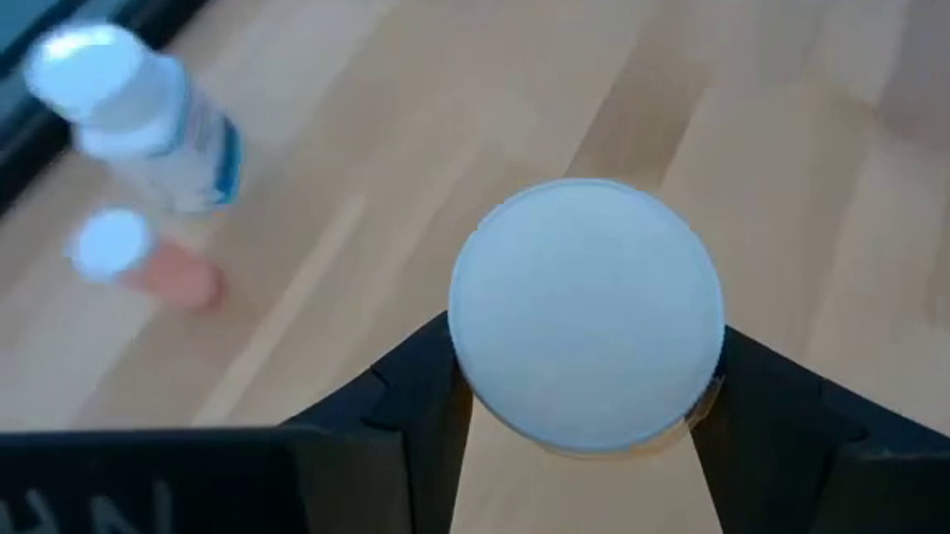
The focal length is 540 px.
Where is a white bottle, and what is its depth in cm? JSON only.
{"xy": [153, 128], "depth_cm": 21.4}
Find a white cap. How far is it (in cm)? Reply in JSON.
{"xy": [587, 325], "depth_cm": 8.6}
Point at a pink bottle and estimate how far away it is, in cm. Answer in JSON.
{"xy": [120, 254], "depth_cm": 19.5}
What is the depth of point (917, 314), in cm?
25.5
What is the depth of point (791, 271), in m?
0.263
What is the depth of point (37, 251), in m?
0.259
